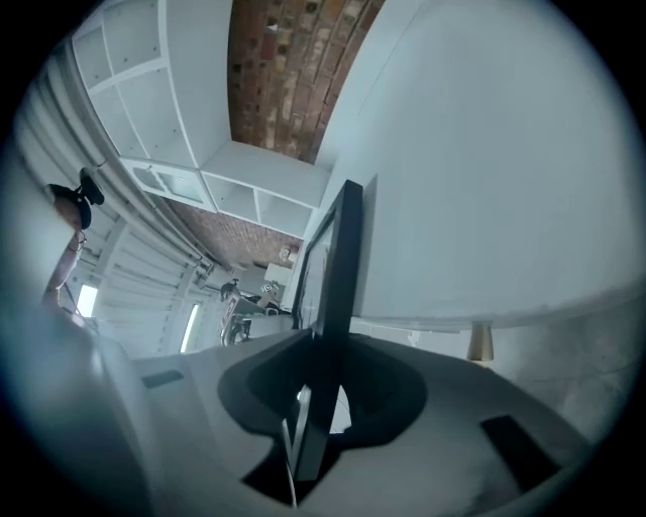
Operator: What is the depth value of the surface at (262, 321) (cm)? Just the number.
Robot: 17.8
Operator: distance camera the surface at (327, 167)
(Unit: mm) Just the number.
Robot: 609
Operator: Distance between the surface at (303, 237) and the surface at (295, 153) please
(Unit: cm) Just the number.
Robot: 42.8
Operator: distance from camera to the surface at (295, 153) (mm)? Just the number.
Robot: 663
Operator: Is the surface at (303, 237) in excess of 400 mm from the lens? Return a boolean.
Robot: true
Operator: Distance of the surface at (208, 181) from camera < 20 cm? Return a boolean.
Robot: false
